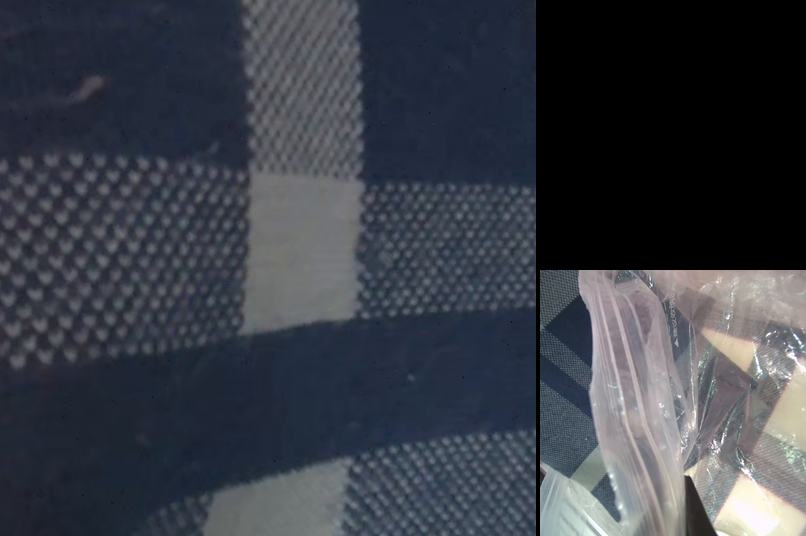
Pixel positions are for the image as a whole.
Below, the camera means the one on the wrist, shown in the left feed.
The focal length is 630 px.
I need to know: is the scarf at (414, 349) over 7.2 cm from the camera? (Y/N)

Y

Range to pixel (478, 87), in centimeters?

12.4 cm

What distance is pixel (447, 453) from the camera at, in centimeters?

12.1 cm

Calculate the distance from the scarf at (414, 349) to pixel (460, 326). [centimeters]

0.9 cm

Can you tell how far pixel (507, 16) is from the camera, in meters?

0.124 m

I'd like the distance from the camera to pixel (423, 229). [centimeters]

12.1 cm

